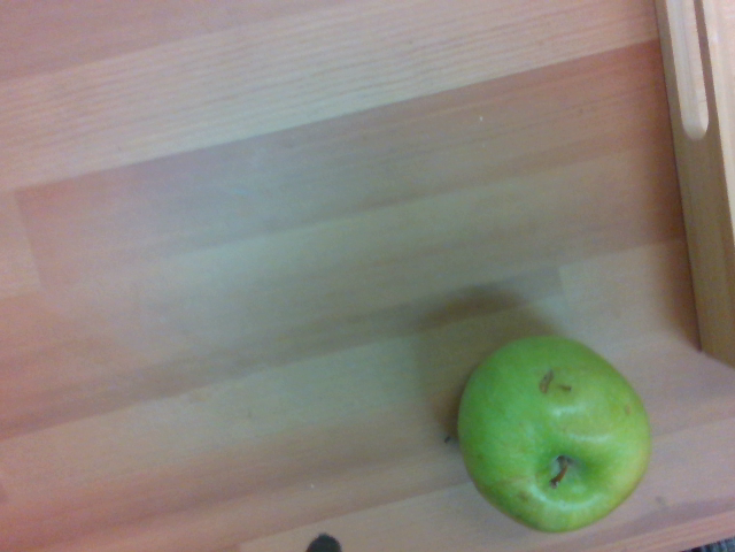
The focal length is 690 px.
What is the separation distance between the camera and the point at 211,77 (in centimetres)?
26.7

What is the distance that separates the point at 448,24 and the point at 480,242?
8.6cm

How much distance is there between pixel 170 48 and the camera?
265 millimetres

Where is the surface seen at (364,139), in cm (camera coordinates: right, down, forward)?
(-0.2, -5.1, 27.4)

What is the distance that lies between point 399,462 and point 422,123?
5.49 inches

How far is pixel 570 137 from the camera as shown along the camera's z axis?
28.0 centimetres

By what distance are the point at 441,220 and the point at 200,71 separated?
0.359 ft

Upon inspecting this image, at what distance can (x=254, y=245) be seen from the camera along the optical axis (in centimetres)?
27.6

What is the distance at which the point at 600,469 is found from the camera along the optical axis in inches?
9.29

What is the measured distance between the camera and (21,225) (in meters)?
0.268

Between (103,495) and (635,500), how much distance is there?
0.728 feet

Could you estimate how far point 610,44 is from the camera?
27.6 centimetres

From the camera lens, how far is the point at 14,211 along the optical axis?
267mm

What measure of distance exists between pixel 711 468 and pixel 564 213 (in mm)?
129

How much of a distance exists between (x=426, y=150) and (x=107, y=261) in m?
0.132

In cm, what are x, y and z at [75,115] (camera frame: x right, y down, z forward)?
(-11.1, -5.8, 26.5)

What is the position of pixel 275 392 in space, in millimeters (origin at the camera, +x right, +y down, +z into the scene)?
(-38, 50, 284)

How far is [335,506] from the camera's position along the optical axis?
0.292m
